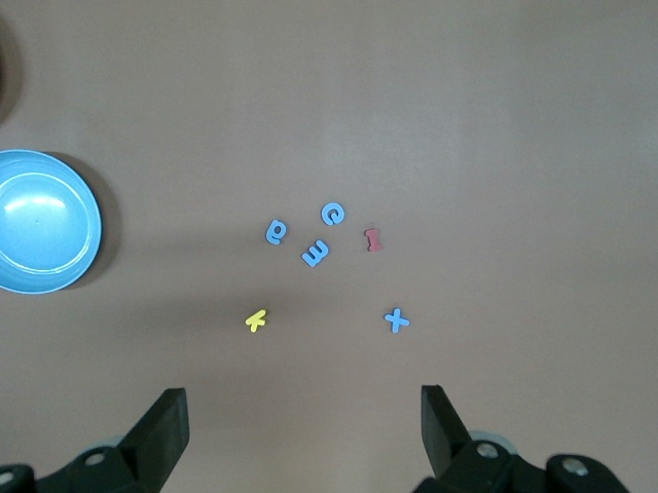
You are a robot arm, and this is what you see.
The distance between the lens and the spot at (60, 324) is fifty-eight centimetres.
The Euclidean distance from the spot at (578, 458) to the spot at (169, 228) measures fifty-six centimetres.
Of the spot at (578, 458) and the spot at (169, 228), the one sitting further away is the spot at (169, 228).
The estimated depth of the spot at (128, 186) from the camera is fifty-six centimetres.
